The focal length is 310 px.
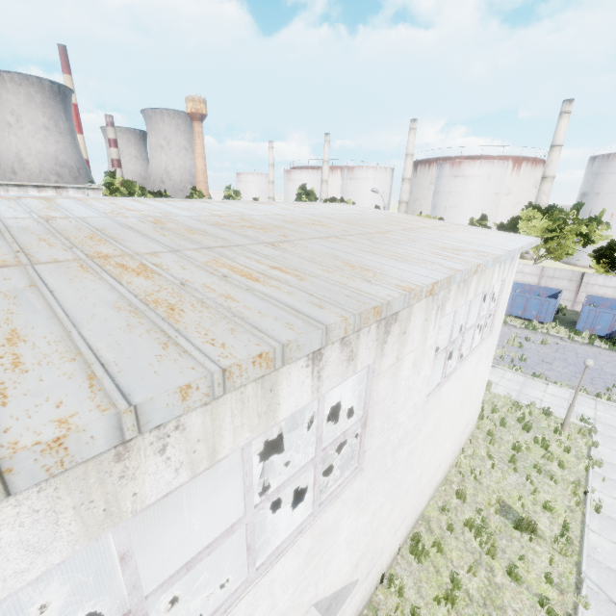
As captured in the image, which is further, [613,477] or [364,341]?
[613,477]

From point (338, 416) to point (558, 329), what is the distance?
21.2 metres

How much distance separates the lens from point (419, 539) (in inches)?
339

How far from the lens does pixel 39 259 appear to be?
333cm

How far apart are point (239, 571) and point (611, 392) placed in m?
19.9

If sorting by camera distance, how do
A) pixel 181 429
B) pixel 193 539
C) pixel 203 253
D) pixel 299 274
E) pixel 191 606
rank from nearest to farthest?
pixel 181 429
pixel 299 274
pixel 203 253
pixel 191 606
pixel 193 539

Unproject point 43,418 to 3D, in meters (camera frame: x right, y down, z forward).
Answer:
(-1.21, 0.51, 1.41)

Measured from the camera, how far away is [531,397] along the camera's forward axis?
51.4 ft

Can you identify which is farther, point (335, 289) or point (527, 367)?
point (527, 367)

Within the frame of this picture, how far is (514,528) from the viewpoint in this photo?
923 centimetres

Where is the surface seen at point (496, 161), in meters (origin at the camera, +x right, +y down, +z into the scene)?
(35.11, -27.39, 57.47)

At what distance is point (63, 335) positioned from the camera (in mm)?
2045

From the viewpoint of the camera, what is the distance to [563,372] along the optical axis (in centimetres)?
1827

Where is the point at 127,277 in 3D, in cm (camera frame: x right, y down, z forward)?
(-183, -31, 312)

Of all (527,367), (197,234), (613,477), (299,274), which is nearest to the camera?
(299,274)

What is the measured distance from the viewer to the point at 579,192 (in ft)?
171

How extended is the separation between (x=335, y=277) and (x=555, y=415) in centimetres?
1621

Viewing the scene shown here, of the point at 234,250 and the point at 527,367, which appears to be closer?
the point at 234,250

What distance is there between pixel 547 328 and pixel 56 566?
1200 inches

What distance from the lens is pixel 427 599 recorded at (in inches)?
297

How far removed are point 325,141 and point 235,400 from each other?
291 feet

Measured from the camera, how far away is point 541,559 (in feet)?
27.8

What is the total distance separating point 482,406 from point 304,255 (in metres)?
13.7
